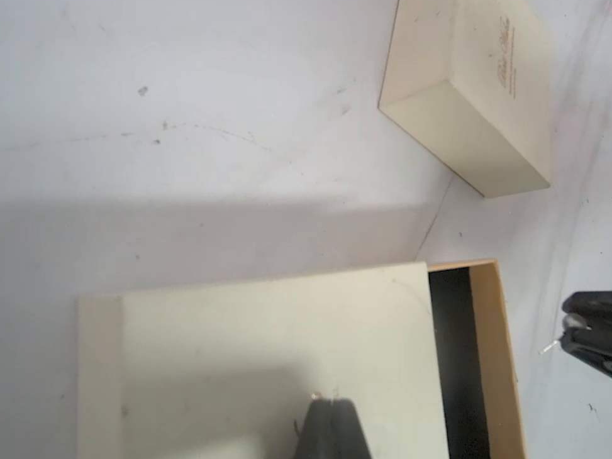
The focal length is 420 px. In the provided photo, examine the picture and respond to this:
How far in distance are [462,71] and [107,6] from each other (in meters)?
0.123

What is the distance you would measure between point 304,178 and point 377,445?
81mm

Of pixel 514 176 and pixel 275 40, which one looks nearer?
pixel 275 40

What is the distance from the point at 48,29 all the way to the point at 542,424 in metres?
0.277

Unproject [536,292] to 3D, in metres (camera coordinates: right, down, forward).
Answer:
(0.140, 0.034, 0.250)

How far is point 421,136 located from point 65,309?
148 millimetres

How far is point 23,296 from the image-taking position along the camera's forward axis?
9.8 cm

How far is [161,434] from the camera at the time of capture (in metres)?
0.076

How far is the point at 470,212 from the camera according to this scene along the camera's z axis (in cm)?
21.4

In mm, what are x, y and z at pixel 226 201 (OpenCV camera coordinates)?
(-24, -9, 130)

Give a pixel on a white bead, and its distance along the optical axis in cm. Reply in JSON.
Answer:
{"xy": [576, 323], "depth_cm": 14.7}

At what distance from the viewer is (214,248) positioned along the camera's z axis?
127mm

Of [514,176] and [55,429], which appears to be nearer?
[55,429]

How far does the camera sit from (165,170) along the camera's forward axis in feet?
0.392

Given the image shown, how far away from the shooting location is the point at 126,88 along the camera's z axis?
0.378 feet

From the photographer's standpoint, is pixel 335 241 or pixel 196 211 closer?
pixel 196 211

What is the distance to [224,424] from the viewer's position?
8.2 cm
